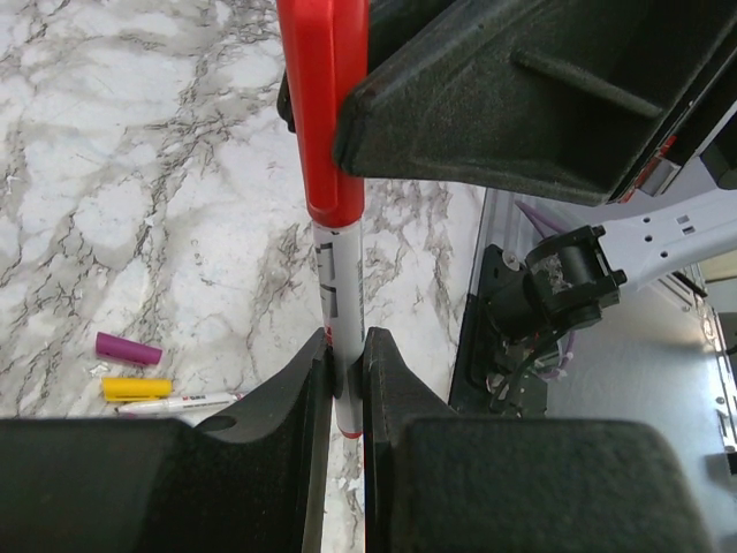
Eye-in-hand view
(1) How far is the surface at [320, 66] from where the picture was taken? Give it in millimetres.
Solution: 61 millimetres
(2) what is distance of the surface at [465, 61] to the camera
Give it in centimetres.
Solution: 6.8 centimetres
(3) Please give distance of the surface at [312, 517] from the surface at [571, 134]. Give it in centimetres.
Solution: 10.2 centimetres
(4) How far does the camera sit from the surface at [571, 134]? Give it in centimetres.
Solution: 10.6 centimetres
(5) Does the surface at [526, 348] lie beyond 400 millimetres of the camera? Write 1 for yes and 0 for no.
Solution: 1
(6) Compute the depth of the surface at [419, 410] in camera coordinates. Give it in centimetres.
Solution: 8.1 centimetres
